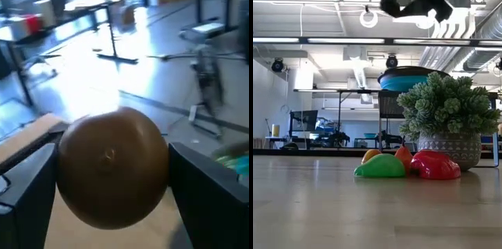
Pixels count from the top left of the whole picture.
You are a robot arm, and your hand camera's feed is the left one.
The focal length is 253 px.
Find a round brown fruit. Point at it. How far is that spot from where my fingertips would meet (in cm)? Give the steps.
Where the fingertips would meet: at (116, 151), depth ≈ 10.9 cm
Round brown fruit: at (111, 166), depth ≈ 8.6 cm
Ahead = object depth − fingertip depth = 8.6 − 10.9 = -2.3 cm
Right of the fingertips ≈ -0.4 cm
Down from the fingertips ≈ 0.1 cm
Total distance = √(ahead² + right² + down²) = √((-2.3)² + (-0.4)² + 0.1²) = 2.3 cm
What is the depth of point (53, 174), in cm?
9.3
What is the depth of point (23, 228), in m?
0.065
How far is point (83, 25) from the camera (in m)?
4.476
